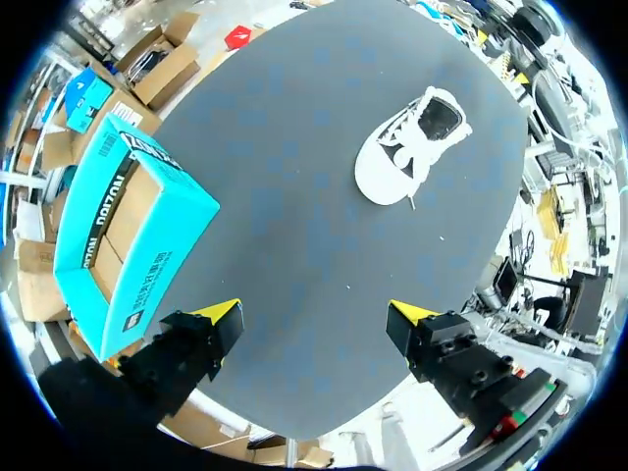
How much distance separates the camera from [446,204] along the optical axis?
307 millimetres

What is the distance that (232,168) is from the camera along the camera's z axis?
29.4 centimetres

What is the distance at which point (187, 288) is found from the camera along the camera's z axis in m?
0.289

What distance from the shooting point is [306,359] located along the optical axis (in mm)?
297

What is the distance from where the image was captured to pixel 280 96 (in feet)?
0.973

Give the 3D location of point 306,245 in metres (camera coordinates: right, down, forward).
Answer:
(-0.013, 0.022, 0.297)

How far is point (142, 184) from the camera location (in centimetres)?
14.7

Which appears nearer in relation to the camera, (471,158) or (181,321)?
(181,321)

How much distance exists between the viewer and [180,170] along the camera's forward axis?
25.8cm

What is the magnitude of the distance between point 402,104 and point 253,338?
482 mm

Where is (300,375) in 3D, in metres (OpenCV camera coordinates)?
(-0.026, 0.252, 0.296)

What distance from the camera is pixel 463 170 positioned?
309 mm

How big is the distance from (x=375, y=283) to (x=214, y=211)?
26.7 cm

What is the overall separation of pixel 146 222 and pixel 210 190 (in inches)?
6.03

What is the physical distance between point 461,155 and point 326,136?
0.874ft

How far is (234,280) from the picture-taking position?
11.53 inches

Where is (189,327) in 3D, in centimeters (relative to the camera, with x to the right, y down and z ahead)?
(-4.8, 3.7, 6.2)

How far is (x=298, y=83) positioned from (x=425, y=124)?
225 mm

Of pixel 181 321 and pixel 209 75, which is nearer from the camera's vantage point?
pixel 181 321

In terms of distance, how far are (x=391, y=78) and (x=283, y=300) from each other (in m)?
0.448

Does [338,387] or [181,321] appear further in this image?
[338,387]
